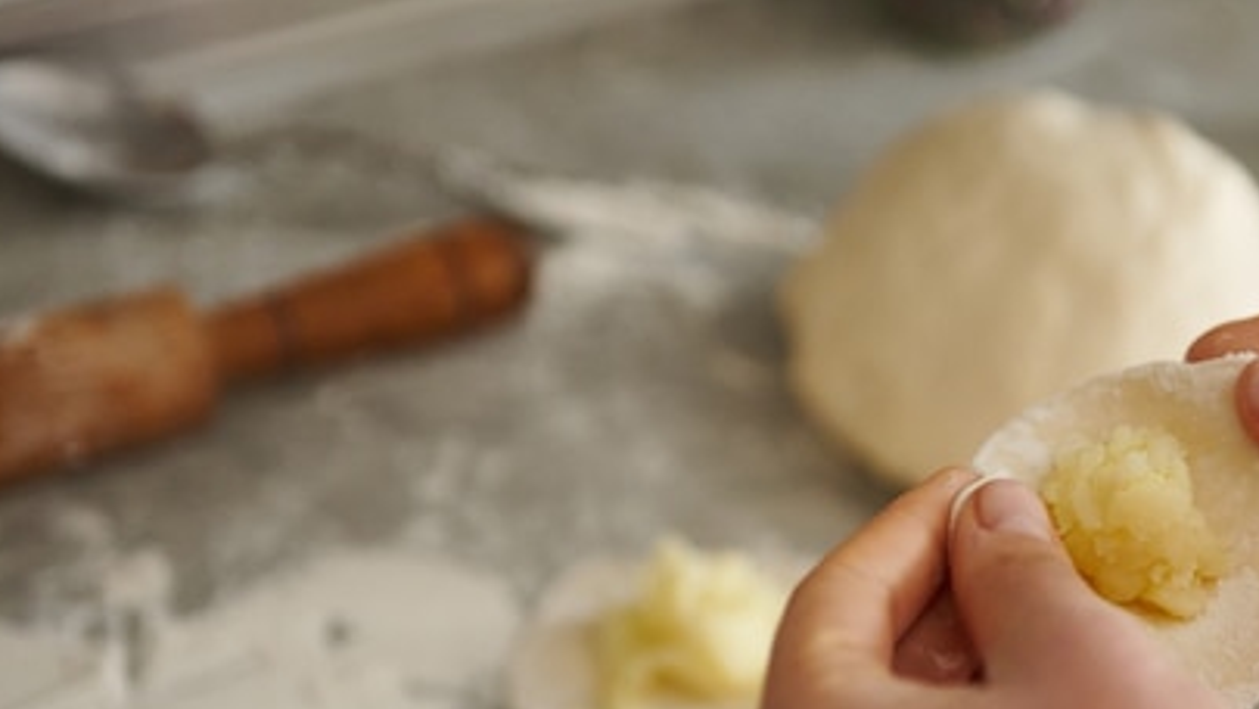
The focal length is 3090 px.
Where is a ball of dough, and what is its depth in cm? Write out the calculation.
Location: (1018, 268)
Edges: (788, 362), (1248, 181)
Span in pixels = √((1248 - 788)² + (362 - 181)²) = 494 px
Real span ≈ 13.6 cm
Distance from the camera = focal length · real span / span in pixels = 3090 · 13.6 / 494 = 85.1 cm
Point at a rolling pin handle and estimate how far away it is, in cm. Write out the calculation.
Location: (377, 303)
Edges: (212, 352), (530, 256)
Span in pixels = √((530 - 212)² + (352 - 256)²) = 332 px
Real span ≈ 9.4 cm
Distance from the camera = focal length · real span / span in pixels = 3090 · 9.4 / 332 = 87.5 cm
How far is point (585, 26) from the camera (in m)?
1.027
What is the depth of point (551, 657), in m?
0.804
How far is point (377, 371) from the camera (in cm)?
88.2
